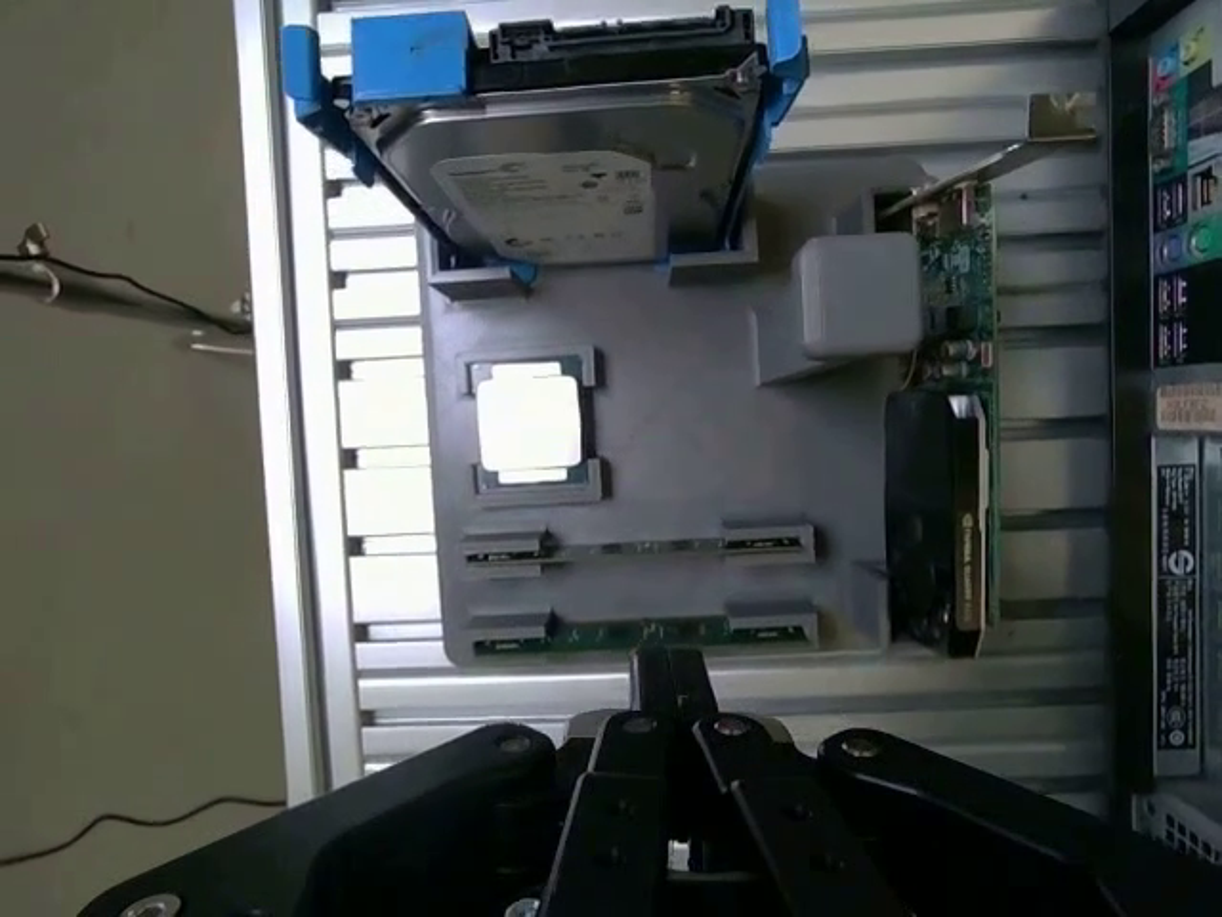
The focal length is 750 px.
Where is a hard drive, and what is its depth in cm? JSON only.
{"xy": [545, 144], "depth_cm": 19.3}
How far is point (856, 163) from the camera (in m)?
0.32
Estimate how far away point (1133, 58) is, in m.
0.30
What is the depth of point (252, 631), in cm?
127.2
